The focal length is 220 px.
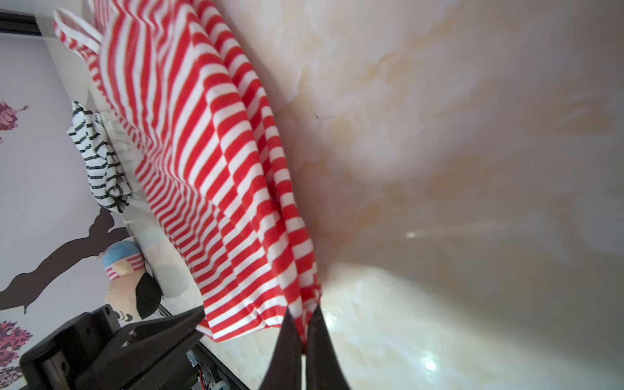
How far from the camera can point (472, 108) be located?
0.061 metres

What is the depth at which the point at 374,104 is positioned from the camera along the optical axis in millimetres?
77

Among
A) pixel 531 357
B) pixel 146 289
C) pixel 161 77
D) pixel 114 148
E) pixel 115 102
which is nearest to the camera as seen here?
pixel 531 357

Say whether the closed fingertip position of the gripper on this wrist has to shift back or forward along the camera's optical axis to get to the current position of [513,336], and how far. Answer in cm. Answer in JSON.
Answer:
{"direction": "back", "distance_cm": 2.2}

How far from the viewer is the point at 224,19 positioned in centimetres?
10.7

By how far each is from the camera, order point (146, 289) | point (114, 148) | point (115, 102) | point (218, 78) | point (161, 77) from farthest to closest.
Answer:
point (146, 289)
point (114, 148)
point (115, 102)
point (161, 77)
point (218, 78)

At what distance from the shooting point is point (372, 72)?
7.4cm

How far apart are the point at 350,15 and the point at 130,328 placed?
274 mm

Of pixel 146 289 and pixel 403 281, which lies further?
pixel 146 289

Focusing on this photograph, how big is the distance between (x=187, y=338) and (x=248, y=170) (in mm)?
174

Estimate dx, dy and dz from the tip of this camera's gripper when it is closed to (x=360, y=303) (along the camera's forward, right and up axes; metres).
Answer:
(0.018, 0.030, -0.006)

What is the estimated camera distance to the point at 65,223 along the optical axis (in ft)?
1.817

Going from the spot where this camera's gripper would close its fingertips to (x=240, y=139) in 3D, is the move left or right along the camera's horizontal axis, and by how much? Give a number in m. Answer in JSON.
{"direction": "left", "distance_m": 0.027}

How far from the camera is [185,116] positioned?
0.124m

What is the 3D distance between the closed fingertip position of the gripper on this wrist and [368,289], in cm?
3.4

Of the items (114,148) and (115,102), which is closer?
(115,102)

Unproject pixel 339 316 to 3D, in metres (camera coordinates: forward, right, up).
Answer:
(0.126, 0.020, -0.070)

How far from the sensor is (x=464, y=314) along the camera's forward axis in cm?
8.0

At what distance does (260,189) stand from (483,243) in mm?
82

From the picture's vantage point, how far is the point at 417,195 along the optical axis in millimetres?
78

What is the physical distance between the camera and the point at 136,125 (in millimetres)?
177

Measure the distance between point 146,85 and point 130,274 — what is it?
51.8cm

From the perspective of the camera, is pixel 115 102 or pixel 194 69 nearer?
pixel 194 69

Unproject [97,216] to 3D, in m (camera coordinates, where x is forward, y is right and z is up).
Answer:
(0.597, -0.564, -0.078)

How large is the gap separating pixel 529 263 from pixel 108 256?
66.9 cm

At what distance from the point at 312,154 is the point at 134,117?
0.158m

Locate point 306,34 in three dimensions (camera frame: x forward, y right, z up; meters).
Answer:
(0.085, 0.001, 0.055)
